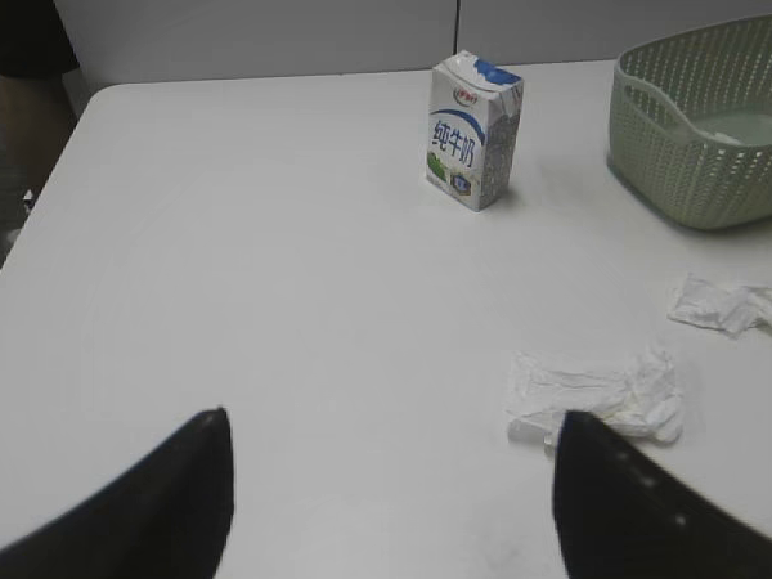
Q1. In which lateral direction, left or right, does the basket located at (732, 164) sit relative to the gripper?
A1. To line up with the basket located at (732, 164), the gripper must shift right.

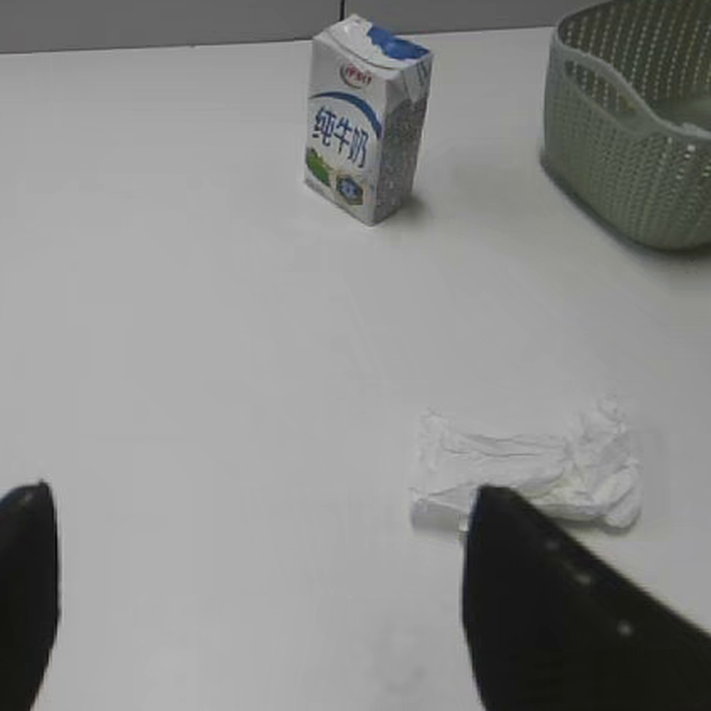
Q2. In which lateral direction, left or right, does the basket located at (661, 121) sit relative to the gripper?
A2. To line up with the basket located at (661, 121), the gripper must shift right.

